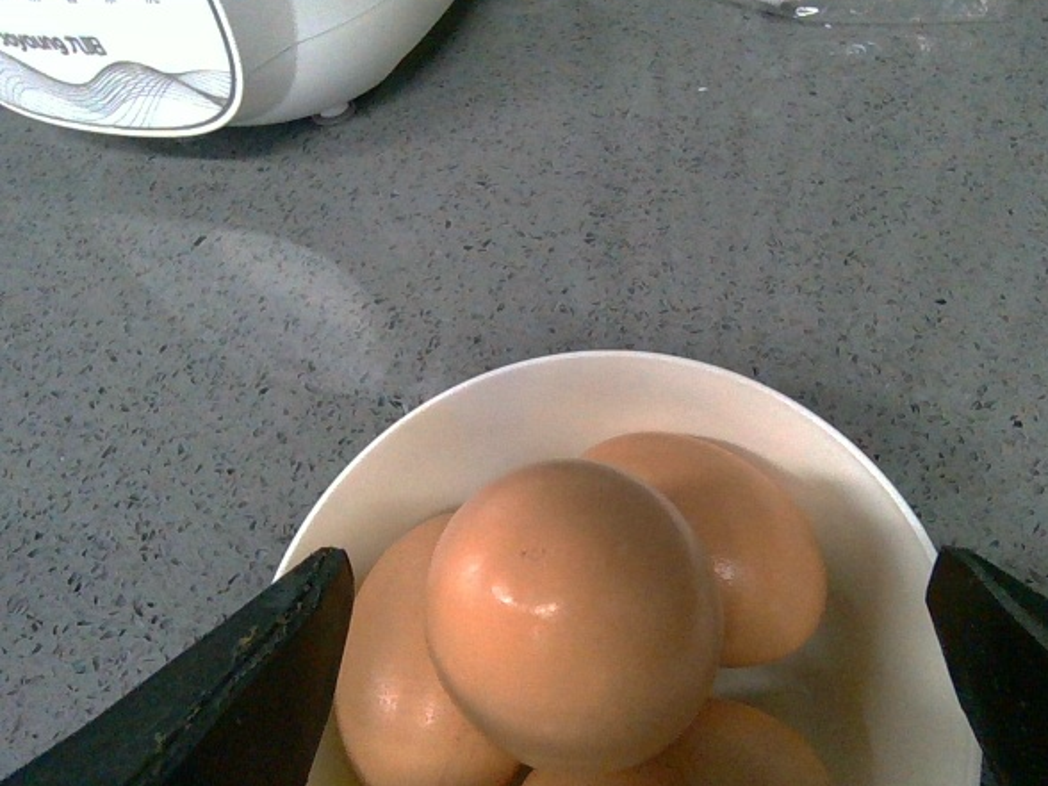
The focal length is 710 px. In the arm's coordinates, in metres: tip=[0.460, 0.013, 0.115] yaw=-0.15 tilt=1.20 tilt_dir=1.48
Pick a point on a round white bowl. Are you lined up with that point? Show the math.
Round white bowl: pixel (483, 433)
Where the gripper would land if lowered vertically: (628, 568)
Gap right in the picture ≈ -0.030 m
Gap up in the picture ≈ 0.043 m
Picture right, in the arm's axes = (cos(yaw), sin(yaw)) = (cos(-0.15), sin(-0.15)) = (0.989, -0.149)
Picture up, in the arm's axes = (-sin(yaw), cos(yaw)) = (0.149, 0.989)
Move = gap right × picture right + gap up × picture up = -0.030 × (0.989, -0.149) + 0.043 × (0.149, 0.989) = (-0.023, 0.047) m
Goal = tip + move = (0.460, 0.013) + (-0.023, 0.047) = (0.437, 0.060) m
Distance to move = √((-0.023)² + 0.047²) = 0.052 m
Lined up (within 0.02 m)? 0.052 ≥ 0.02, so no
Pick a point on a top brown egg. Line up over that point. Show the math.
Top brown egg: pixel (571, 635)
Where the gripper would land if lowered vertically: (628, 568)
Gap right in the picture ≈ -0.007 m
Gap up in the picture ≈ -0.013 m
Picture right, in the arm's axes = (cos(yaw), sin(yaw)) = (cos(-0.15), sin(-0.15)) = (0.989, -0.149)
Picture up, in the arm's axes = (-sin(yaw), cos(yaw)) = (0.149, 0.989)
Move = gap right × picture right + gap up × picture up = -0.007 × (0.989, -0.149) + (-0.013) × (0.149, 0.989) = (-0.009, -0.012) m
Goal = tip + move = (0.460, 0.013) + (-0.009, -0.012) = (0.451, 0.001) m
Distance to move = √((-0.009)² + (-0.012)²) = 0.015 m
Lined up already (within 0.02 m)? 0.015 < 0.02, so yes
